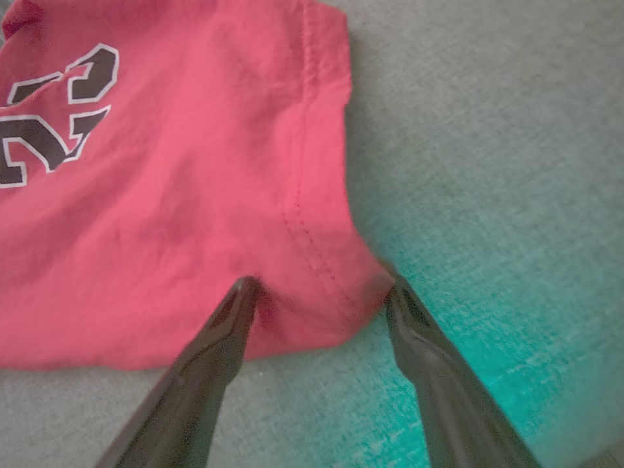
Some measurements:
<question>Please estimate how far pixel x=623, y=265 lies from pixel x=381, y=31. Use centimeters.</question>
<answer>around 11.7 cm</answer>
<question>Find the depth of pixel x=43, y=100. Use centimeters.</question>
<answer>around 19.0 cm</answer>
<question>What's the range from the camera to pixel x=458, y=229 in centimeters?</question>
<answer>around 9.4 cm</answer>
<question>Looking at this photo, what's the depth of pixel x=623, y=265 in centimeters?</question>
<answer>around 7.6 cm</answer>
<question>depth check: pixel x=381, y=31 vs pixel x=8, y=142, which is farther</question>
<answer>pixel x=8, y=142</answer>
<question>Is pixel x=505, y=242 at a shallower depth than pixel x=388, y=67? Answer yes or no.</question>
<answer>yes</answer>
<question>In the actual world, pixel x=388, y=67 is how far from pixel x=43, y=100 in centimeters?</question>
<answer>around 19.7 cm</answer>
